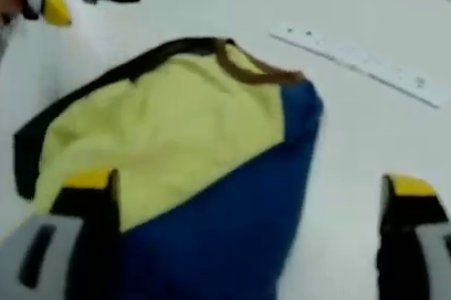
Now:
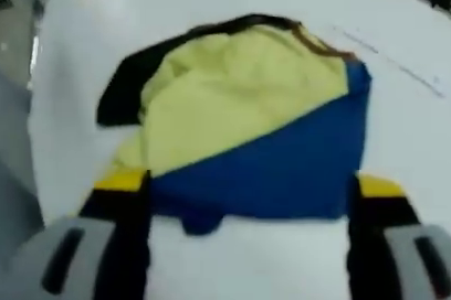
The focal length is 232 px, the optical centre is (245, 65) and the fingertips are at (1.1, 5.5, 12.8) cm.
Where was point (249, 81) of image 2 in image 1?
[157, 138]
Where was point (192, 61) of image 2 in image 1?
[83, 124]
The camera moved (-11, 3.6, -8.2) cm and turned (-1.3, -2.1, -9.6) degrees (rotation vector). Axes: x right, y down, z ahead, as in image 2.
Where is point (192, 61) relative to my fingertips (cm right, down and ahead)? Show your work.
In image 1: (83, 124)
Lens distortion: too large to triangulate
Depth: about 29.0 cm
Right of the camera = (x - centre x) * depth / focal length = (192 - 245) * 29.0 / 232 = -6.6 cm
Down from the camera = (y - centre y) * depth / focal length = (61 - 65) * 29.0 / 232 = -0.5 cm
From the fingertips = (right, down, depth) - fingertips = (-6.6, -0.5, 29.0) - (1.1, 5.5, 12.8) = (-7.7, -6.0, 16.2) cm
Between the fingers? no
